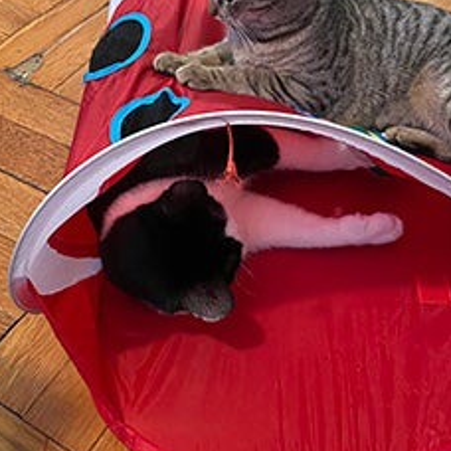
- Estimate the distance between the camera and the black and white kitten at (216, 216). In centimetres, please.
= 90.9
- Compute the depth difference, point (210, 30) minus point (271, 329). In centimetres, please.
= 20.0
- I'd like the distance from the camera to the cat tunnel toy at (295, 313). In centimetres, please.
= 90.5
- depth from camera for point (329, 182)
In centimetres, please.
= 101.6
- How far away from the viewer does point (406, 271) sit? In centimetres, please.
= 93.5
- For the log: distance between the cat tunnel toy at (295, 313) and the black and white kitten at (216, 216)? In centimetres, please.
= 10.0
